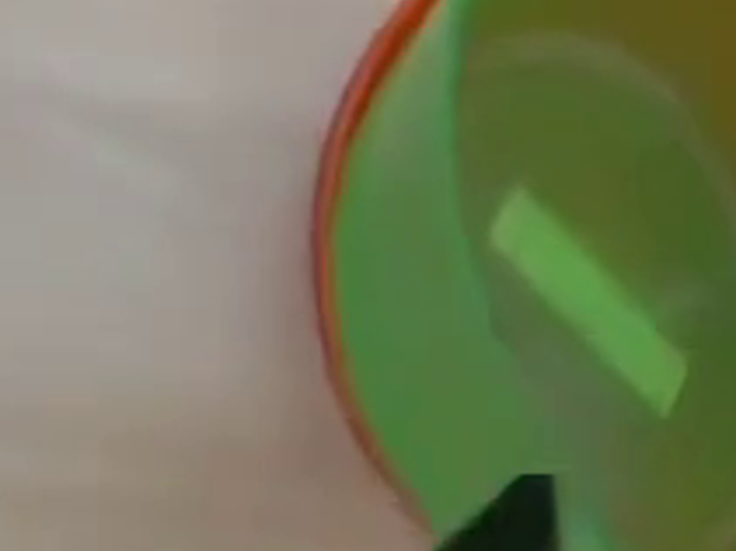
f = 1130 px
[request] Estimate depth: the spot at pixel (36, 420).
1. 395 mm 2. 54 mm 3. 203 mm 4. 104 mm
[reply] 3.
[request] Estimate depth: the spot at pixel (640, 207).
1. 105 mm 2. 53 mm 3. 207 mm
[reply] 3.
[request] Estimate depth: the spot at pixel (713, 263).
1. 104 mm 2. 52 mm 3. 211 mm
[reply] 3.
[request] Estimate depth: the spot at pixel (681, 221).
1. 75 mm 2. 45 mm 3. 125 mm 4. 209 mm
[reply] 4.
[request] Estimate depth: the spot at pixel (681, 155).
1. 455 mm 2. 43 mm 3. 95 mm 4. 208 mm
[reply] 4.
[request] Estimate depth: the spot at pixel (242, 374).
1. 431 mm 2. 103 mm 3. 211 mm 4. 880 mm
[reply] 3.
